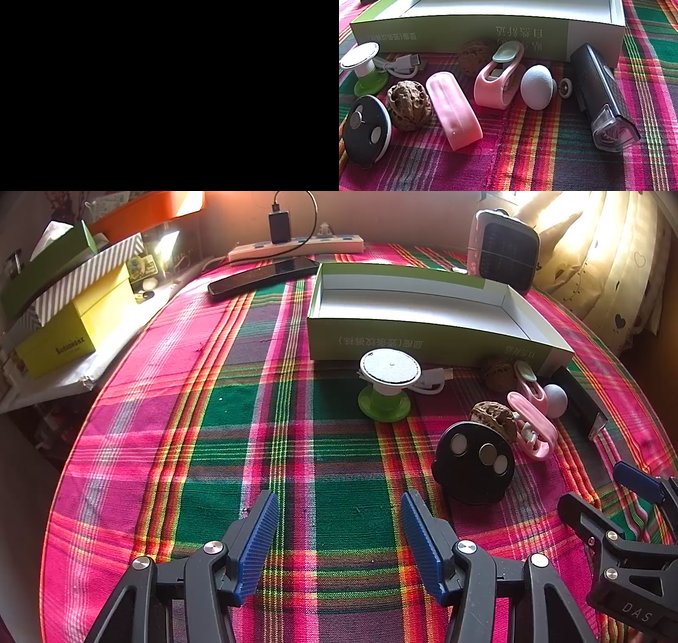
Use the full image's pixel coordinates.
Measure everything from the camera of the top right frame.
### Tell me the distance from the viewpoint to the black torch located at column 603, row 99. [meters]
0.128

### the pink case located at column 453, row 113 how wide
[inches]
0.7

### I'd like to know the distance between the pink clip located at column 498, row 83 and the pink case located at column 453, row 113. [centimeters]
3.2

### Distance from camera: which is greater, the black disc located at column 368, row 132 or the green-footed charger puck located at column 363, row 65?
green-footed charger puck

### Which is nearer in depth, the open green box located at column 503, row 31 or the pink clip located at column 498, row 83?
pink clip

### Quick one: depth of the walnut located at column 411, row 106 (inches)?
5.3

